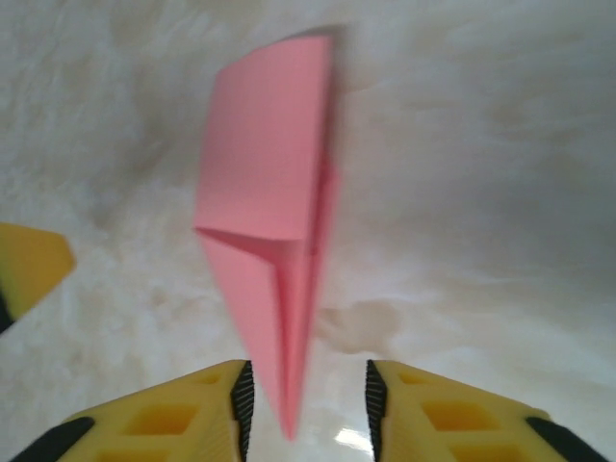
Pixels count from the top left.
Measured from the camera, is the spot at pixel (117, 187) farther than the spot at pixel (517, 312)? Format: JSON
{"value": true}
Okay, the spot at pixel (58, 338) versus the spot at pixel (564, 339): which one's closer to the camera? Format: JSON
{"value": "spot at pixel (564, 339)"}
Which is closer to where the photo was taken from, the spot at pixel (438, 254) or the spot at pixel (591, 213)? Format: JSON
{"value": "spot at pixel (591, 213)"}
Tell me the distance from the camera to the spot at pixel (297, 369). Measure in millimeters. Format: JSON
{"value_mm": 193}
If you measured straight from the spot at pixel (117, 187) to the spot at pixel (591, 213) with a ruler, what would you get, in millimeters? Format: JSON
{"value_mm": 292}
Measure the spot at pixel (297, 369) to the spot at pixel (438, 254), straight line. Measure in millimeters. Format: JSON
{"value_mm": 91}
